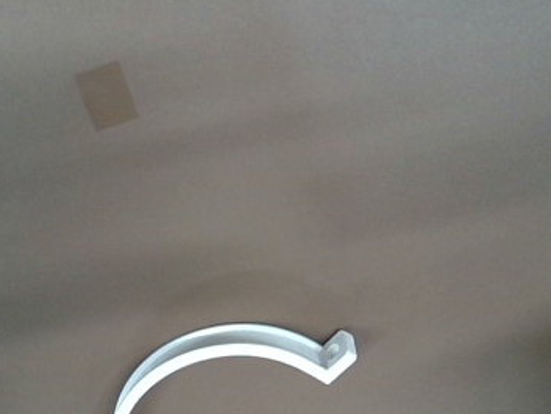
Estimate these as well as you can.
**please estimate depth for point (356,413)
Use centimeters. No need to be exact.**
It's roughly 38 cm from the lens.

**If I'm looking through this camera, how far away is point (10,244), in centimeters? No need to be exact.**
Roughly 32 cm.

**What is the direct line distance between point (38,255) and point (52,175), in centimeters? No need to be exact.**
I get 5 cm.

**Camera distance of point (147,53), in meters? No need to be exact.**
Depth: 0.30 m.

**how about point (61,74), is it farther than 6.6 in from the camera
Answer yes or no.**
yes

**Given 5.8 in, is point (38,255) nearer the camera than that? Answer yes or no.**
no

